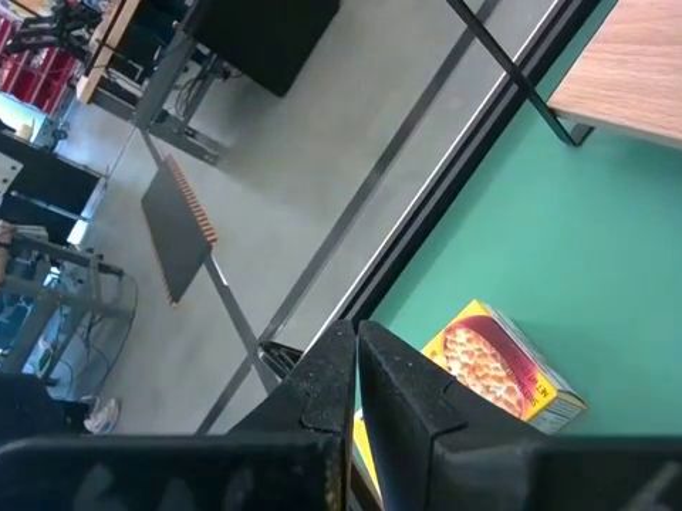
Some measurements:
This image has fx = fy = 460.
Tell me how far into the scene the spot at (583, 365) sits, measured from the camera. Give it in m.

The depth is 0.265 m.

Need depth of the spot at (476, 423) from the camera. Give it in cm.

The camera is 6.1 cm from the spot at (476, 423).

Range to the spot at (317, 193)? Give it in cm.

I'd estimate 197.2 cm.

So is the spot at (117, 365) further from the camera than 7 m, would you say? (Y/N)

N.

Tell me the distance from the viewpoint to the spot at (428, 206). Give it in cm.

37.0 cm or so.

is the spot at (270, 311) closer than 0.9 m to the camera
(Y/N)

N.

